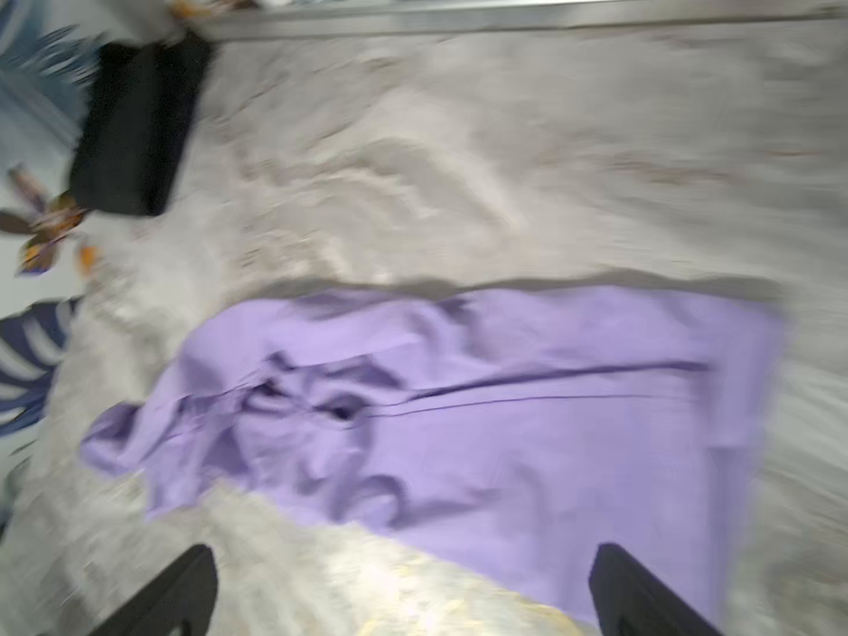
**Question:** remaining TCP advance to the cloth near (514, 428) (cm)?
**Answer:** I'd say 16.3 cm.

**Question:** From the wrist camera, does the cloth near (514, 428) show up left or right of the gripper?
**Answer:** Right!

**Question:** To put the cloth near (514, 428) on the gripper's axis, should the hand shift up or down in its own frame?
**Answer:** Shift down.

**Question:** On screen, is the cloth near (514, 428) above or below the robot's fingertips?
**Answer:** In the image, the cloth near (514, 428) is above the robot's fingertips.

